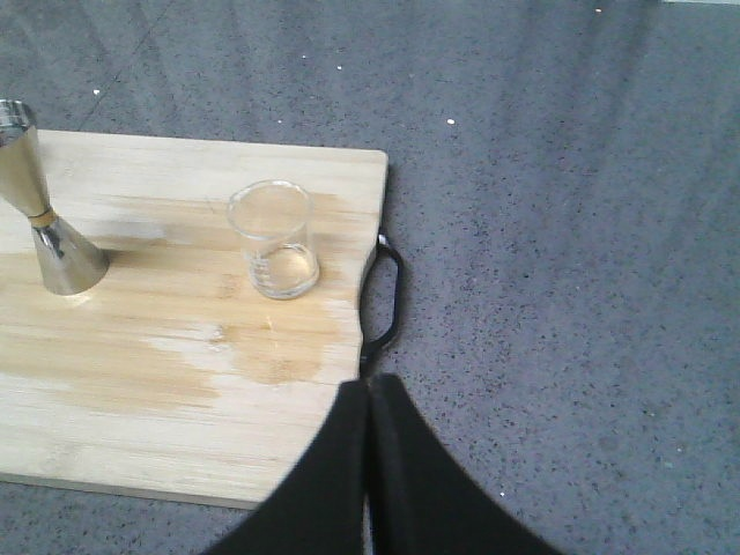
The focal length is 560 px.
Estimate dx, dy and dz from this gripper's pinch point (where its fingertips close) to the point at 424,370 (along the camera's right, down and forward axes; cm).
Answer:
(3.0, 3.2, 22.6)

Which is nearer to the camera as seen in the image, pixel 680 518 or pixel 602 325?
pixel 680 518

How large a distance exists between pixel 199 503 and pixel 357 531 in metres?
0.256

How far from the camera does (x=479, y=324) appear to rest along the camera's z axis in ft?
1.198

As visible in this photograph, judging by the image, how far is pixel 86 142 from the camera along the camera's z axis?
0.463m

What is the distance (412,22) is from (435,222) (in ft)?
0.999

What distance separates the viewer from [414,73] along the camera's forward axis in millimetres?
558

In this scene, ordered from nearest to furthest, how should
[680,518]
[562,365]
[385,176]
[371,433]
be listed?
[371,433] → [680,518] → [562,365] → [385,176]

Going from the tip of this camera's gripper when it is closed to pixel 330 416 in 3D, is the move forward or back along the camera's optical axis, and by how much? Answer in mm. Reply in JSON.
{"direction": "back", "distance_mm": 21}

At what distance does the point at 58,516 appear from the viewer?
0.954 feet

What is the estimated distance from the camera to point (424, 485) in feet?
0.251

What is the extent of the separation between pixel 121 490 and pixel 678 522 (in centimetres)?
27.9

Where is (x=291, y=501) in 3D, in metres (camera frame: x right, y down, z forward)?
(-0.011, 0.030, 0.073)

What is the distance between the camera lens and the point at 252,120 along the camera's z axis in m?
0.511

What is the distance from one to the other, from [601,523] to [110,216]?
1.199 ft

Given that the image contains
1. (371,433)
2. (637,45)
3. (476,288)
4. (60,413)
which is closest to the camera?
(371,433)

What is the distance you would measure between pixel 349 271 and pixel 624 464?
0.194 meters

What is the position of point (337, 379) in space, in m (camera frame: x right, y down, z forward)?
(-0.021, 0.065, 0.321)

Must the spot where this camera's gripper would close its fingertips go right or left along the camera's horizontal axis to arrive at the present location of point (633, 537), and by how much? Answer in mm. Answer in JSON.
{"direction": "right", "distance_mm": 126}

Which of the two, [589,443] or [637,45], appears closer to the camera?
[589,443]

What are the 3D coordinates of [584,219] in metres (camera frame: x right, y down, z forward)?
(0.157, -0.035, 0.425)

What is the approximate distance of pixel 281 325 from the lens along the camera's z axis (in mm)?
346

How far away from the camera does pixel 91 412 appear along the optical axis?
1.019ft

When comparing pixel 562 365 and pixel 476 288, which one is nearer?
pixel 562 365

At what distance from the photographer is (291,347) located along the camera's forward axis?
13.22 inches

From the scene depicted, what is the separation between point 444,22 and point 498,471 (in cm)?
49.1

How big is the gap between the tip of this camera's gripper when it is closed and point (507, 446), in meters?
0.218
